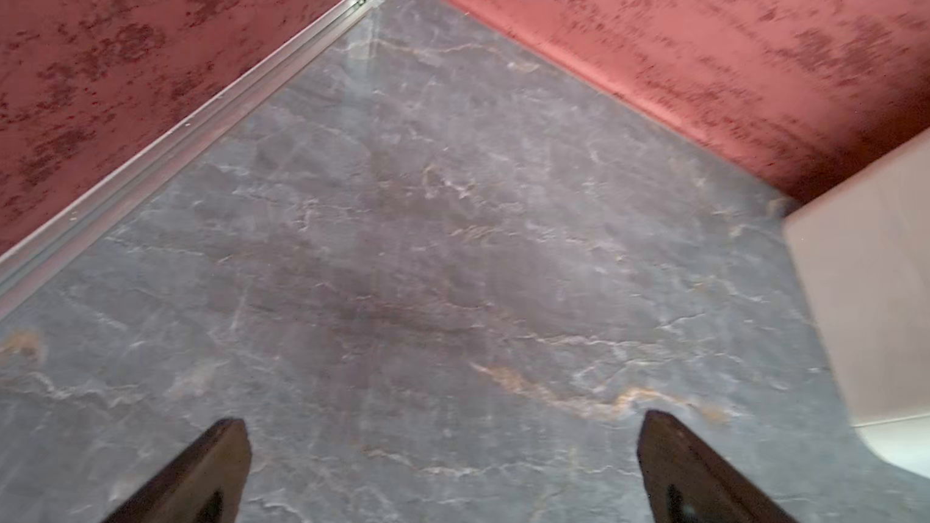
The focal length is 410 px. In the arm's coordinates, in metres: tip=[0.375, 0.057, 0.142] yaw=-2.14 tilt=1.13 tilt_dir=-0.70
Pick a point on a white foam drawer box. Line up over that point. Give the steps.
White foam drawer box: pixel (907, 282)
Spot straight below the gripper: (369, 484)
Offset right in the image ≈ 0.342 m
Offset up in the image ≈ 0.109 m
Image right, in the arm's axes = (cos(yaw), sin(yaw)) = (cos(-2.14), sin(-2.14)) = (-0.539, -0.842)
Image up, in the arm's axes = (-sin(yaw), cos(yaw)) = (0.842, -0.539)
Move = offset right * image right + offset up * image up = 0.342 * (-0.539, -0.842) + 0.109 * (0.842, -0.539) = (-0.093, -0.347) m
Goal = tip + move = (0.375, 0.057) + (-0.093, -0.347) = (0.282, -0.290) m
Distance to move = sqrt((-0.093)^2 + (-0.347)^2) = 0.359 m
Lined up before the move (within 0.02 m)? 0.359 >= 0.02, so no
